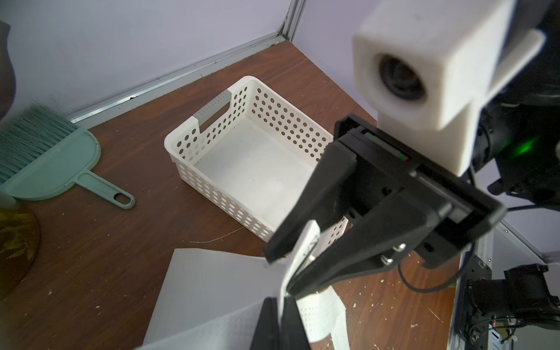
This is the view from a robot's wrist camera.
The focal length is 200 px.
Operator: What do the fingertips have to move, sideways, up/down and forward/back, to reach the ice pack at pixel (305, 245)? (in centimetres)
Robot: right: 1.4, up: 1.3, forward: 2.3
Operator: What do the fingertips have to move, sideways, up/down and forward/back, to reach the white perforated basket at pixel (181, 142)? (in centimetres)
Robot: left: 14.2, up: 1.8, forward: 22.0
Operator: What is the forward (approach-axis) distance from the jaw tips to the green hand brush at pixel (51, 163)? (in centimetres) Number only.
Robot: 19.6
